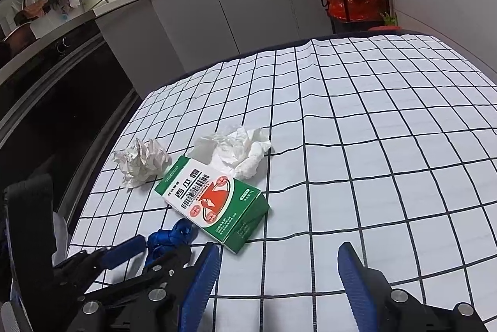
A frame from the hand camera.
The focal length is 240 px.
For an observer opposite the camera and looking at it, does the white tissue wad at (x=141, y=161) appear to the right of the black grid? Yes.
To put the white tissue wad on the opposite side of the black grid in the camera's view, should it be moved right or left? Right.
